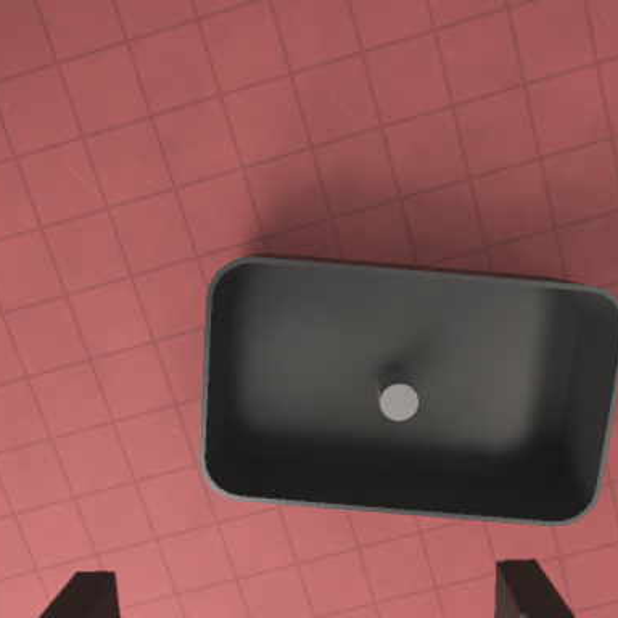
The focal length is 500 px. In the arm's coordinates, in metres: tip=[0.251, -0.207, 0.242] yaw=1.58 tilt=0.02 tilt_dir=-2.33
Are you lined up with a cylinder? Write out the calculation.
Cylinder: at (396, 395)
Where the gripper would land: (331, 350)
Gap right in the image: about 0.049 m
Gap up in the image: about -0.025 m
Image right, in the arm's axes = (cos(yaw), sin(yaw)) = (cos(1.58), sin(1.58)) = (-0.009, 1.000)
Image up, in the arm's axes = (-sin(yaw), cos(yaw)) = (-1.000, -0.009)
Move = gap right * image right + gap up * image up = 0.049 * (-0.009, 1.000) + (-0.025) * (-1.000, -0.009) = (0.025, 0.049) m
New position = tip + move = (0.251, -0.207) + (0.025, 0.049) = (0.276, -0.158) m
Length of the move = sqrt(0.025^2 + 0.049^2) = 0.055 m
Lined up (within 0.02 m)? 0.055 >= 0.02, so no
